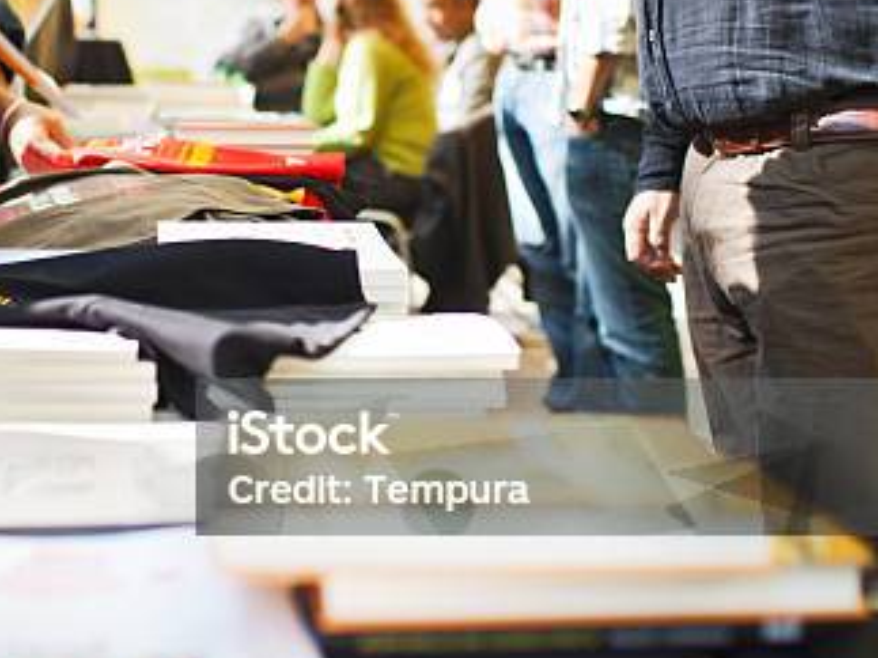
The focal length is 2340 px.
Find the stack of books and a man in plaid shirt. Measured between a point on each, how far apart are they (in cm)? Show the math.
Stack of books: at (561, 577), depth ≈ 132.2 cm
Man in plaid shirt: at (536, 53), depth ≈ 403.2 cm
Gap across the image ≈ 50.0 cm
Depth gap = 403.2 - 132.2 = 271.0 cm
Distance = √(gap across the image² + depth gap²) = √(50.0² + 271.0²) = 275.6 cm
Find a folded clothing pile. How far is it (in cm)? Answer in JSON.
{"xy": [150, 305], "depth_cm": 177.3}
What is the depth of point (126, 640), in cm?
130.5
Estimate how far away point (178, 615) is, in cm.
132.0
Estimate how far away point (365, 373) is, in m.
1.688
